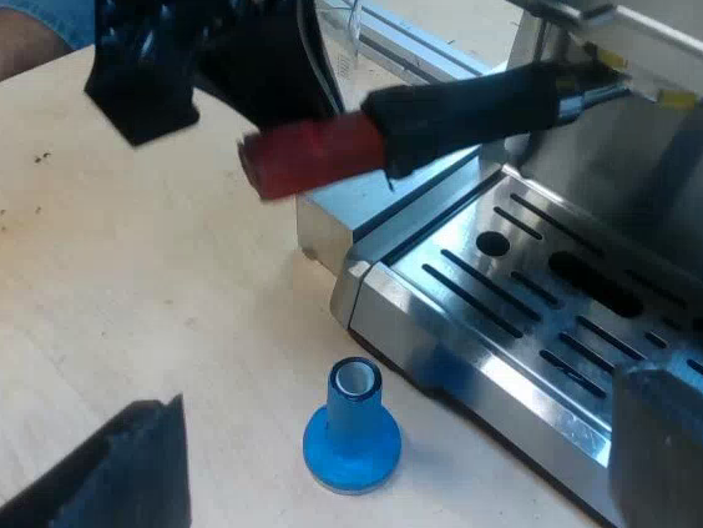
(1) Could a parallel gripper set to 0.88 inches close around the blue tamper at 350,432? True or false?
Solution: false
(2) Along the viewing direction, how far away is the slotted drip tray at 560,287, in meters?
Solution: 0.410
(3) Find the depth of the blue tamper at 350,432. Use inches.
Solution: 14.2
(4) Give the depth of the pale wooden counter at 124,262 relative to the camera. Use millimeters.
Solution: 481
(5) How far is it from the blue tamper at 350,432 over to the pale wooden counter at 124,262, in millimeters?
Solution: 207
